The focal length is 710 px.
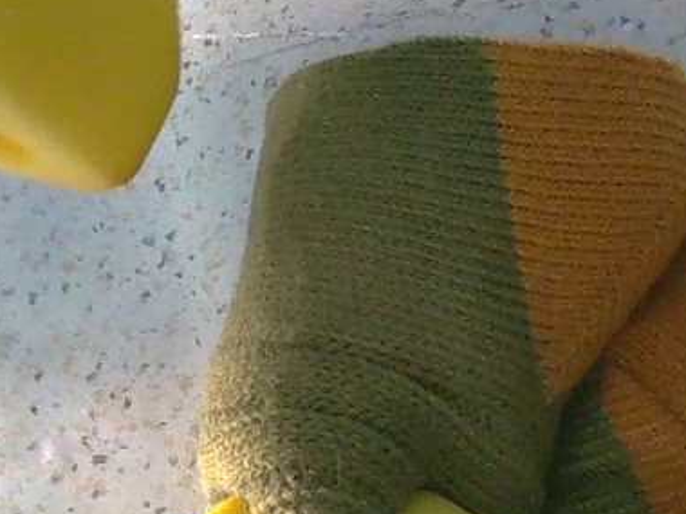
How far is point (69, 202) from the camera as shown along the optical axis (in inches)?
7.49

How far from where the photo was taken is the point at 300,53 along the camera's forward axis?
0.178 meters

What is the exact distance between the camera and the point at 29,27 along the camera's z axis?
0.139 ft

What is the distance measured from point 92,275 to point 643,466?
13.3cm

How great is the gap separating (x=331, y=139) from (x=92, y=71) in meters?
0.052

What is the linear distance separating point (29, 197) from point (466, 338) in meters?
0.154

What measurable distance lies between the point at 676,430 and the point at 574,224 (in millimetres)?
31

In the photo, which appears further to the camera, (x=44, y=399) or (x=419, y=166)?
(x=44, y=399)

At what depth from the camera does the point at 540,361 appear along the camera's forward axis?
0.295 feet

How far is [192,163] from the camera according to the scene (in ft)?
0.581

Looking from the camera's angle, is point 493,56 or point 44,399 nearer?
point 493,56

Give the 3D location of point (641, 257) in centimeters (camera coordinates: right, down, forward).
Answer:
(3.9, 0.0, 9.3)

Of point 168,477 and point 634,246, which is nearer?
point 634,246

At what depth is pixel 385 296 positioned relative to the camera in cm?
8.8

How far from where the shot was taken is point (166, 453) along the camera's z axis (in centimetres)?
14.4

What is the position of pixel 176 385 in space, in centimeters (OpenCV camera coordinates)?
(-3.6, 2.8, 15.1)

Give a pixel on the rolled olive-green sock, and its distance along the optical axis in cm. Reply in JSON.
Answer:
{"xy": [392, 294], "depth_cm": 8.8}

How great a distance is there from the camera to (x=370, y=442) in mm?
80
